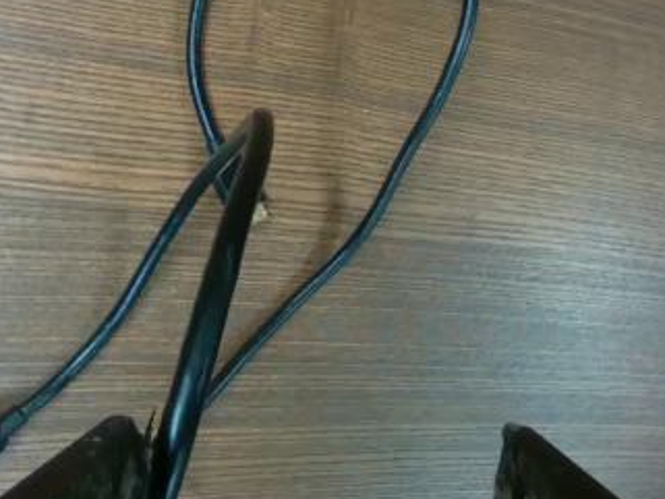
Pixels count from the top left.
Operator: Can you see whether the point at (647, 280) or the point at (222, 40) is farther from the camera? Tell me briefly.
Robot: That would be the point at (647, 280).
Operator: What is the depth value of the point at (467, 425)? Tell me briefly.
Robot: 298mm.
Operator: Compute the depth of the point at (9, 3) in camera coordinates. Tell me briefly.
Robot: It's 228mm away.
Operator: camera to the point at (71, 315) distance pls
Tell me briefly.
Robot: Estimated at 243mm.
Operator: Estimate how far from the lens the point at (199, 9) is. Tell me briefly.
Robot: That's 246mm.
